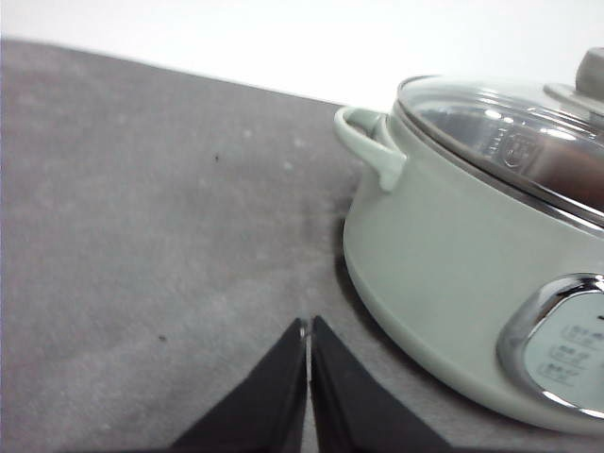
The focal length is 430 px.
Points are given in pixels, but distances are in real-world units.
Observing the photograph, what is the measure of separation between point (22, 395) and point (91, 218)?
0.152m

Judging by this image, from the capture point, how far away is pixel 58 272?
10.81 inches

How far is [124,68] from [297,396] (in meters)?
0.655

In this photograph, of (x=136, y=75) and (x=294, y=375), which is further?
(x=136, y=75)

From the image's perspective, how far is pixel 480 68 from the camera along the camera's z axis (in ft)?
2.394

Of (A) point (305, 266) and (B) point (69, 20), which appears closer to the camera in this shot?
(A) point (305, 266)

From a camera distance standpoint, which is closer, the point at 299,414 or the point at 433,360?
the point at 299,414

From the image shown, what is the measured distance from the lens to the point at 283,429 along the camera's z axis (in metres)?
0.077

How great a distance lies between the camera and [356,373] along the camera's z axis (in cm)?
9.3

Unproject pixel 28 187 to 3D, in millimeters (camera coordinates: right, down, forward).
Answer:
(-225, -30, 340)

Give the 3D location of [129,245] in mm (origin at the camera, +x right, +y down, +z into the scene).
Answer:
(-134, 15, 312)

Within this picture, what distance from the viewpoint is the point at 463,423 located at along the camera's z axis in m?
0.252

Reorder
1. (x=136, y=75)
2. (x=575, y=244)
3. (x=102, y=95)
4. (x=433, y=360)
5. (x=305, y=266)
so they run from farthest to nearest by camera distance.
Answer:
(x=136, y=75) > (x=102, y=95) > (x=305, y=266) > (x=433, y=360) > (x=575, y=244)

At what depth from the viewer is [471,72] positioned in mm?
733

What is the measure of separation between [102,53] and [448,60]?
552 millimetres

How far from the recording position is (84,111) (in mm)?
475

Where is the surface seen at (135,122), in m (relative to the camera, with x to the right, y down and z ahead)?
(-0.201, -0.117, 0.484)

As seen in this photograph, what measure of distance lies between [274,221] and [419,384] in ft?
0.606

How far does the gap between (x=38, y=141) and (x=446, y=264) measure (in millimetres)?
384

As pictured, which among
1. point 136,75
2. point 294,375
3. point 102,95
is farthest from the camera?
point 136,75

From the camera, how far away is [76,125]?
0.443 meters

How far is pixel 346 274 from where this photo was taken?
0.343m

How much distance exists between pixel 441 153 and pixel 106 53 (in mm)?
629
